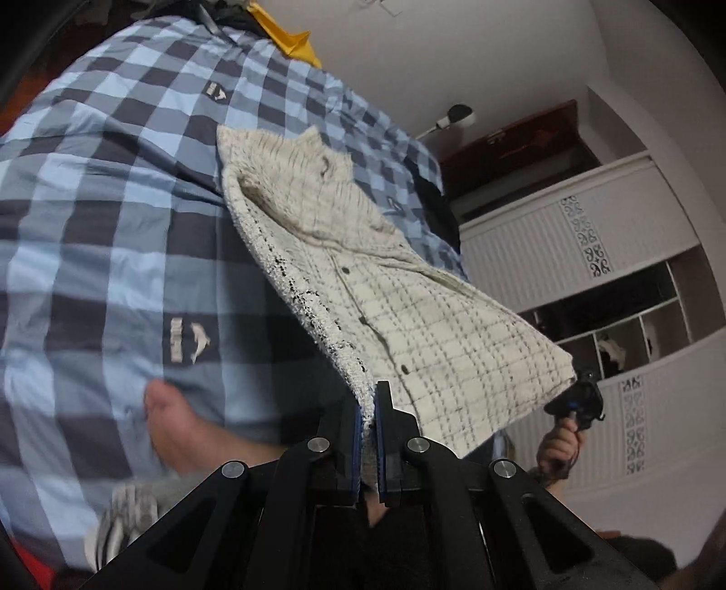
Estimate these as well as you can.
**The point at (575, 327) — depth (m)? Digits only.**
1.680

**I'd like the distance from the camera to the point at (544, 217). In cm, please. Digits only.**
181.2

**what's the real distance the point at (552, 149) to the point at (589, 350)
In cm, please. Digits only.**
221.0

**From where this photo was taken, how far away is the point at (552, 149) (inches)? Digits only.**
86.2

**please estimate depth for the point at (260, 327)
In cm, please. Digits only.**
35.1

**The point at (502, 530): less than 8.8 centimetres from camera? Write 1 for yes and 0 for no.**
1

